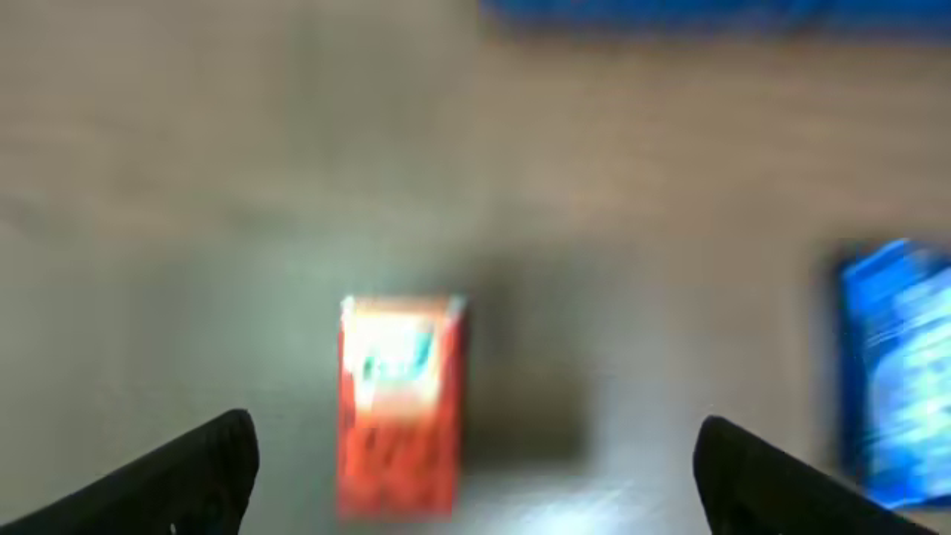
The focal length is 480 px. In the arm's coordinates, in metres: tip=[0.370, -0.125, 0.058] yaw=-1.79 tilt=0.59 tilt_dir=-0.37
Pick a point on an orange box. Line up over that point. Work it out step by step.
Orange box: at (401, 333)
Where the gripper would land: (458, 404)
Error right in the picture ≈ -0.019 m
Error up in the picture ≈ 0.020 m
Picture right, in the arm's axes = (cos(yaw), sin(yaw)) = (cos(-1.79), sin(-1.79)) = (-0.217, -0.976)
Picture up, in the arm's axes = (-sin(yaw), cos(yaw)) = (0.976, -0.217)
Move = error right * picture right + error up * picture up = -0.019 * (-0.217, -0.976) + 0.020 * (0.976, -0.217) = (0.024, 0.014) m
New position = tip + move = (0.370, -0.125) + (0.024, 0.014) = (0.394, -0.111) m
Length of the move = sqrt(0.024^2 + 0.014^2) = 0.028 m
Lined up to begin with (within 0.02 m)? 0.028 >= 0.02, so no
